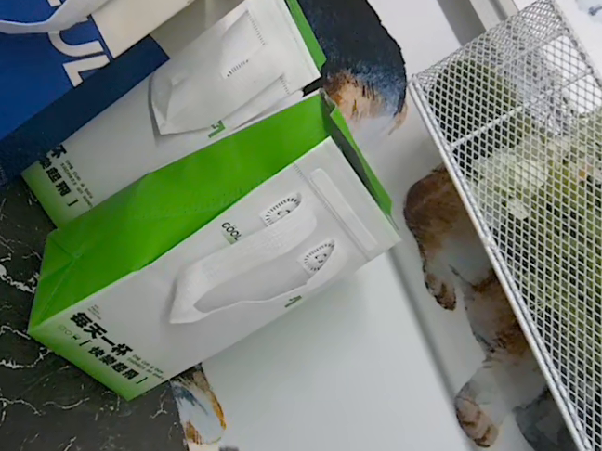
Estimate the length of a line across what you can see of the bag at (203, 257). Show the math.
True span: about 13.6 cm
Edge pixels: (154, 172), (248, 333)
Span in the image = sqrt((248 - 154)^2 + (333 - 172)^2) = 186 px
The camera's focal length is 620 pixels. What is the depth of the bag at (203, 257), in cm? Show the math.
Distance = focal length * true span / span in the image = 620 * 13.6 / 186 = 45.3 cm
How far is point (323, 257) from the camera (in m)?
0.443
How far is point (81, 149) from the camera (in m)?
0.512
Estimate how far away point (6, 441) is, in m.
0.414
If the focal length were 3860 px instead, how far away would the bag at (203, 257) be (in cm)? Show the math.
Distance = focal length * true span / span in the image = 3860 * 13.6 / 186 = 282.2 cm
